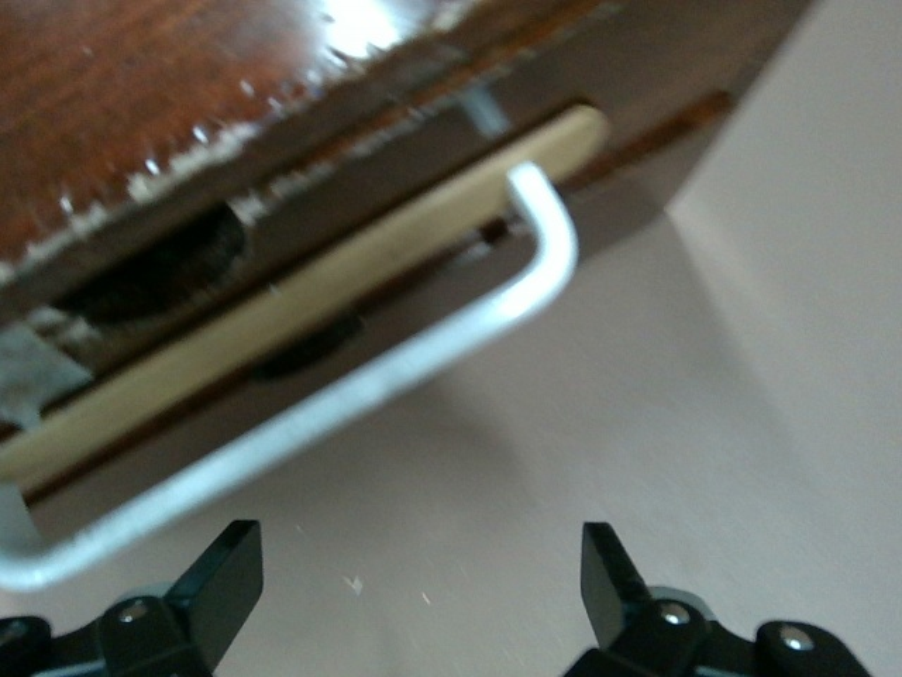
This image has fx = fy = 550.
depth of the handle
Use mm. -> around 126 mm
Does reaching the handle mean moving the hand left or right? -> left
